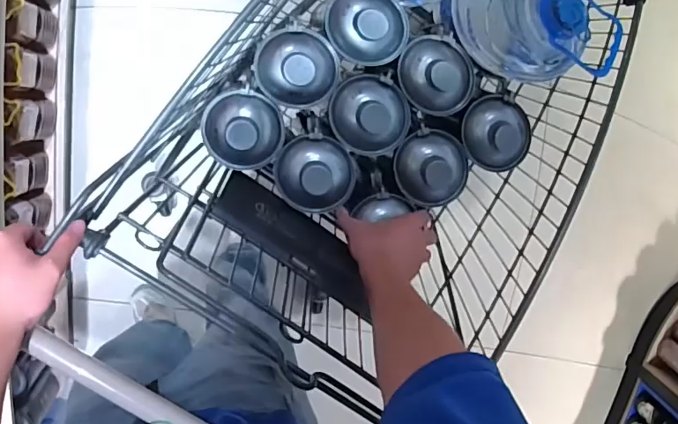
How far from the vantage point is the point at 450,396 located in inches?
14.74

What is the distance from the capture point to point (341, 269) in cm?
71.4

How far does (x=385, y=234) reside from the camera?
0.681 m

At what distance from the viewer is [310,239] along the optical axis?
72.7 cm

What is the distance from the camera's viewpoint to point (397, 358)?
496 millimetres

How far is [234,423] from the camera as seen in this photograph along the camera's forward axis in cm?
54.2

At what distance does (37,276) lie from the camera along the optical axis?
0.382 metres
